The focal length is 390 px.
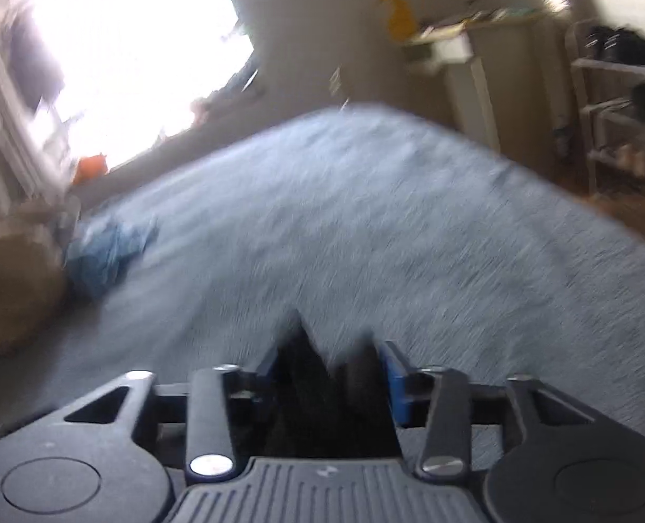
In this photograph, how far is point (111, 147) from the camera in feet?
7.65

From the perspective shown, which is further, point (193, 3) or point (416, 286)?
point (193, 3)

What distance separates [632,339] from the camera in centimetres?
14.3

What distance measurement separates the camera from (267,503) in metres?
0.05

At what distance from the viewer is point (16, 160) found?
1.79 m

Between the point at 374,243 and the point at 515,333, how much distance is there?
0.16m

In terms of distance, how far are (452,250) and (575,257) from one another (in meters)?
0.09

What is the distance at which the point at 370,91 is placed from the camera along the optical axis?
7.059 feet

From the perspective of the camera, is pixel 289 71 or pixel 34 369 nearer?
pixel 34 369

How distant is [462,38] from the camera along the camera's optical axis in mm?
1255

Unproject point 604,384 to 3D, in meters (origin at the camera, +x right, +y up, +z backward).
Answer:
(0.123, -0.053, -0.132)

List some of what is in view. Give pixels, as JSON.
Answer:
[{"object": "bright window", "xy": [126, 39]}, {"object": "black garment", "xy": [321, 397]}]

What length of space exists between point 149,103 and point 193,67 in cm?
37.2

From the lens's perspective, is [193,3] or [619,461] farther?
[193,3]

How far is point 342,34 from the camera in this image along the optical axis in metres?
2.02

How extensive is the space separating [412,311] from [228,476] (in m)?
0.18

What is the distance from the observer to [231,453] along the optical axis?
60 mm

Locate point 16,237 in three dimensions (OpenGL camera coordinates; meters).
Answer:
(-0.461, 0.040, -0.456)
